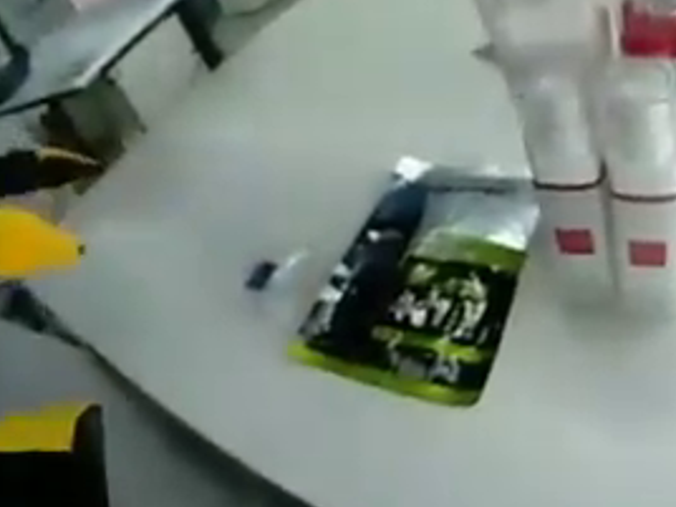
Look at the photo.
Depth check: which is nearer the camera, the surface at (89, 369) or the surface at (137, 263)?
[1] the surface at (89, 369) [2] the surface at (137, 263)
[1] the surface at (89, 369)
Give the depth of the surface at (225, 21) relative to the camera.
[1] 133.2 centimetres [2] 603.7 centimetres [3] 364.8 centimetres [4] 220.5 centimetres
[3] 364.8 centimetres
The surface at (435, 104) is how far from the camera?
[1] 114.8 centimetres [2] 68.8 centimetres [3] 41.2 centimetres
[3] 41.2 centimetres
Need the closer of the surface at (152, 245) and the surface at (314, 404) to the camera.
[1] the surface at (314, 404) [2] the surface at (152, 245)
[1] the surface at (314, 404)
